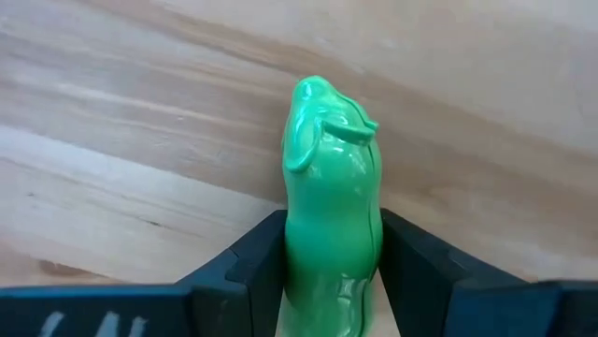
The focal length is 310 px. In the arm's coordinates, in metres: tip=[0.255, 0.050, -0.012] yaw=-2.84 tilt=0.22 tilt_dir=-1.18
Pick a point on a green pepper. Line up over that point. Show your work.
Green pepper: at (330, 220)
Spot straight below the gripper: (332, 221)
Error right in the image ~ -0.003 m
Error up in the image ~ 0.009 m
Image right, in the arm's axes = (cos(yaw), sin(yaw)) = (cos(-2.84), sin(-2.84)) = (-0.955, -0.297)
Image up, in the arm's axes = (-sin(yaw), cos(yaw)) = (0.297, -0.955)
Move = error right * image right + error up * image up = -0.003 * (-0.955, -0.297) + 0.009 * (0.297, -0.955) = (0.006, -0.008) m
Goal = tip + move = (0.255, 0.050) + (0.006, -0.008) = (0.261, 0.042) m
Length of the move = sqrt(0.006**2 + (-0.008)**2) = 0.010 m
Lined up before moving (within 0.02 m)? 0.010 < 0.02, so yes
